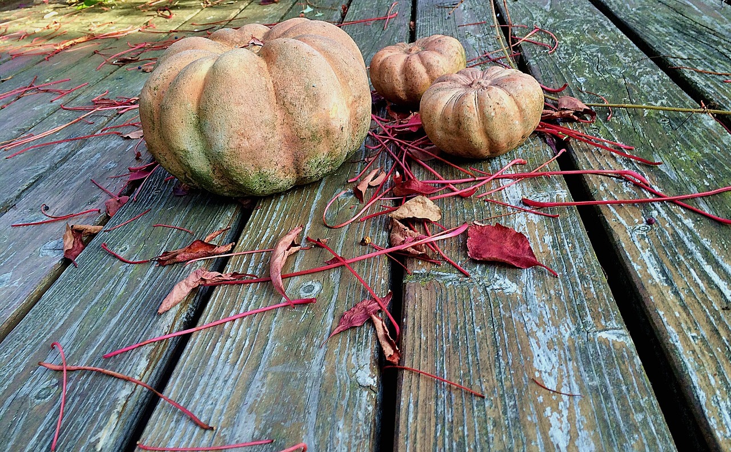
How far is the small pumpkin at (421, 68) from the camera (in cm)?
65.5
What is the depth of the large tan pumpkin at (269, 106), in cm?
46.9
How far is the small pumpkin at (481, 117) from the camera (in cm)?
51.2
